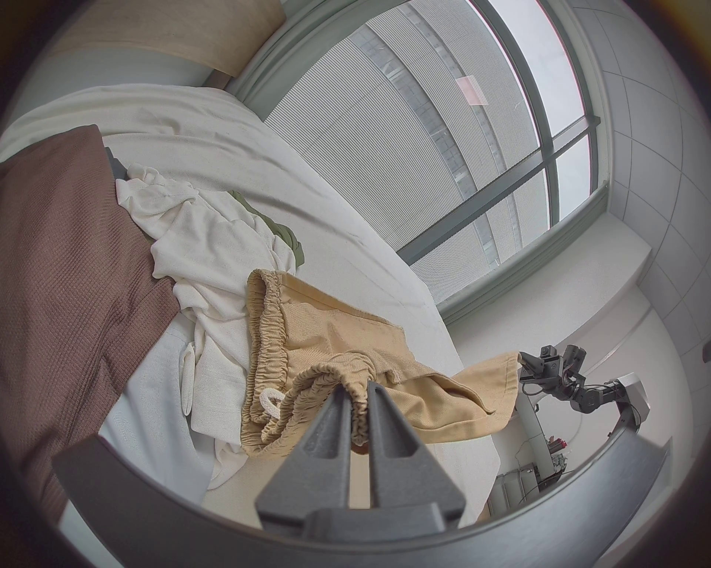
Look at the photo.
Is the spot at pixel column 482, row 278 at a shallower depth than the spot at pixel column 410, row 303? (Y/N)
N
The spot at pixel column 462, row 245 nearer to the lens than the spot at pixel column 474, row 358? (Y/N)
Y
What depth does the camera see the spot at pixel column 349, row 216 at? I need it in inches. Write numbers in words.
thirty-four inches
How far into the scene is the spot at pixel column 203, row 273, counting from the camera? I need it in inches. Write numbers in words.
six inches
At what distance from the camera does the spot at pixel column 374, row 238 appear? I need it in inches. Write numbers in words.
forty-one inches
